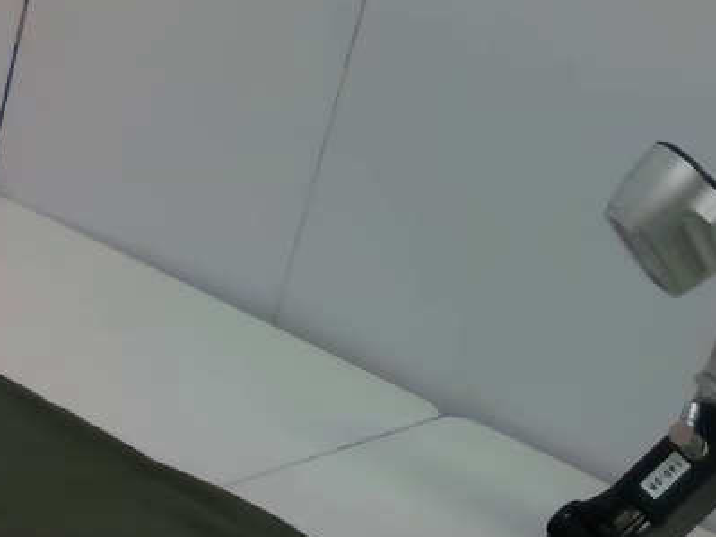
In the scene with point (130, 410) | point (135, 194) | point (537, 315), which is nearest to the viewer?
point (130, 410)

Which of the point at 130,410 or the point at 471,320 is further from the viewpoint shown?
the point at 471,320

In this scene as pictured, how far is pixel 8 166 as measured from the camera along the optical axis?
1156 millimetres

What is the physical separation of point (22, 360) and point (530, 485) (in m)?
0.37

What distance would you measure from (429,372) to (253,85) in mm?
311

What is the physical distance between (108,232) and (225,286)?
5.90 inches

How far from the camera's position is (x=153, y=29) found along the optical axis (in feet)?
3.47

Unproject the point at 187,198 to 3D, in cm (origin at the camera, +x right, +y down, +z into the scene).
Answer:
(-16.5, -6.8, 105.4)

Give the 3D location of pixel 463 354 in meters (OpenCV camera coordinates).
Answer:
(0.089, 0.073, 0.919)

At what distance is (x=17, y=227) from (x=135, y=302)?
19.2 centimetres

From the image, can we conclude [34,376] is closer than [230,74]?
Yes

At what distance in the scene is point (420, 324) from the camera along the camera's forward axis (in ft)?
3.08

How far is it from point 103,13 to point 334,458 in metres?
0.56

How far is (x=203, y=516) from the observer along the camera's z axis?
1.904 ft

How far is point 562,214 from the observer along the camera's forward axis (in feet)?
2.85

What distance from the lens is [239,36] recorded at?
101.1 centimetres

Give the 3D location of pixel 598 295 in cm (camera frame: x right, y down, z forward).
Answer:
(18.8, 2.1, 85.9)

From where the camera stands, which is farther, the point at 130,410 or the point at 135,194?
the point at 135,194

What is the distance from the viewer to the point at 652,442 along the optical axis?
0.84m

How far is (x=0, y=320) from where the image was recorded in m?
0.81

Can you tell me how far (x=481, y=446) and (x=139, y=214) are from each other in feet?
1.43

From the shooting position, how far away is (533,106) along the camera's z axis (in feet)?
2.87

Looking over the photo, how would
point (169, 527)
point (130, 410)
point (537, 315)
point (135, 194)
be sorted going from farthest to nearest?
1. point (135, 194)
2. point (537, 315)
3. point (130, 410)
4. point (169, 527)
